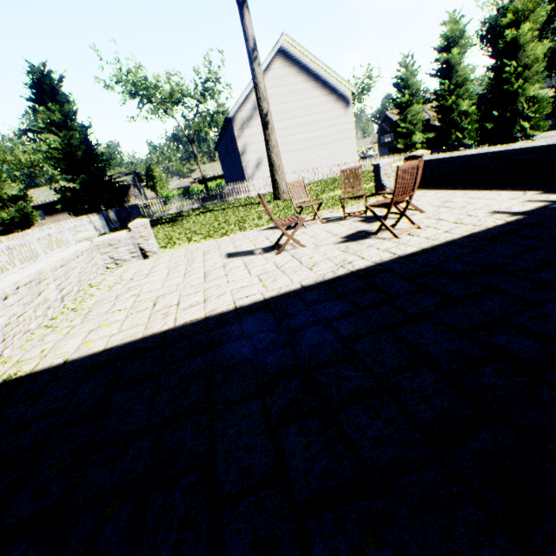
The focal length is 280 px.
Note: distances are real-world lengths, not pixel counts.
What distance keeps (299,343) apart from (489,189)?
21.6ft

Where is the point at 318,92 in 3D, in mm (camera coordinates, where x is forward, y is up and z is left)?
(22281, 14866, -3238)

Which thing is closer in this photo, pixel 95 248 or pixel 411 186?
pixel 411 186

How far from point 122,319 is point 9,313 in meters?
1.55

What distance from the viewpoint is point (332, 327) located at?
2.60 metres

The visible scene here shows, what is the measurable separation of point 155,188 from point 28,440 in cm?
5898

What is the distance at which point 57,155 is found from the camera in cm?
2088

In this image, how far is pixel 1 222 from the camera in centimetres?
2083

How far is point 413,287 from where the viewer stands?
2.96 meters

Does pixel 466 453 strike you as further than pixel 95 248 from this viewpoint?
No

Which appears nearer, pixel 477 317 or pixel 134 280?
pixel 477 317

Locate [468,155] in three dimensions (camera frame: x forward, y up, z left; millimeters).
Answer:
(7078, 3130, -4855)

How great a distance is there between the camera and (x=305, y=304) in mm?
3146

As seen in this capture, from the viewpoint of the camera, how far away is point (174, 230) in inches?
472

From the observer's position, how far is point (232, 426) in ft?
5.94

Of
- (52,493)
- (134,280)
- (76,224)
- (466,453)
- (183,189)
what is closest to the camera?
(466,453)

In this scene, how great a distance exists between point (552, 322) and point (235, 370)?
2427mm

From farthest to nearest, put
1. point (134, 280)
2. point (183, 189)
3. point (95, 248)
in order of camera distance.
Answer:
point (183, 189) → point (95, 248) → point (134, 280)

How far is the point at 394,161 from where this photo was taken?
23.2 m

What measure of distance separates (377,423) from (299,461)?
19.5 inches

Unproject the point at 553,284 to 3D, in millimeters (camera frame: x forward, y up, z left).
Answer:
(2477, -58, -2457)

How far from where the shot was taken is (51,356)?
3320mm

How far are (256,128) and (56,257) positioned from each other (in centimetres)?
2018
